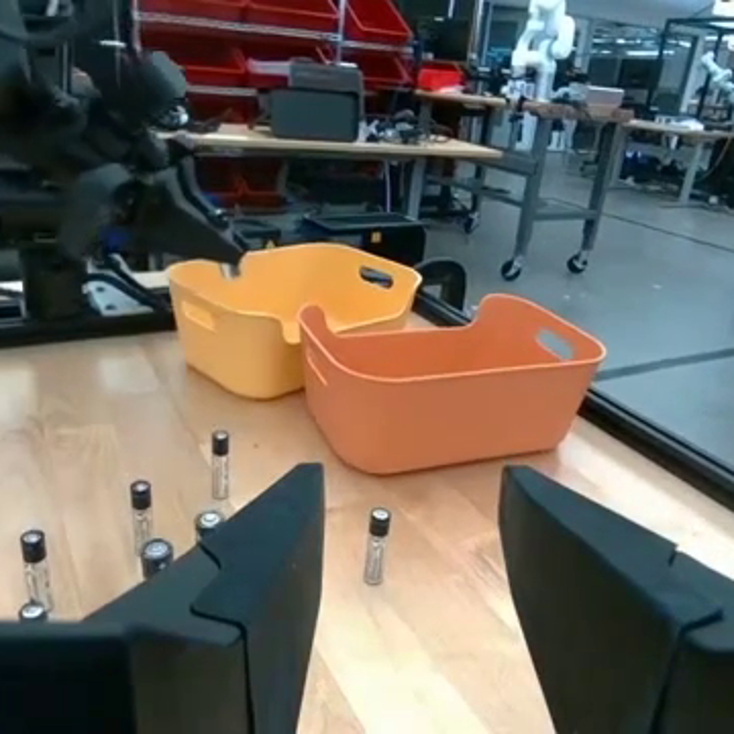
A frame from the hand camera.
Operator: To blur out the part of the yellow bin at x=237, y=312 for privacy, which half of the image can stay sharp, left or right?
A: left
B: right
Robot: B
Operator: If the yellow bin at x=237, y=312 slid sideways at a constant speed, which way, right or left, would get it out of the photo sooner?
A: right
B: left
Robot: B
